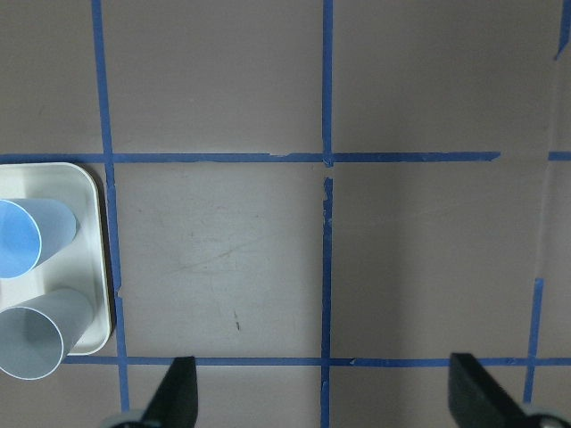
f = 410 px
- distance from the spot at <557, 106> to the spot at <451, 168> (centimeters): 12.6
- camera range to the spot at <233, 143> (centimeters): 44.8
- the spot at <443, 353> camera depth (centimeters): 48.5
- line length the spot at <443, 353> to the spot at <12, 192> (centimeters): 52.7
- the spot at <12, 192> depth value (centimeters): 46.1
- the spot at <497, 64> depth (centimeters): 43.1
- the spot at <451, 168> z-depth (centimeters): 44.9
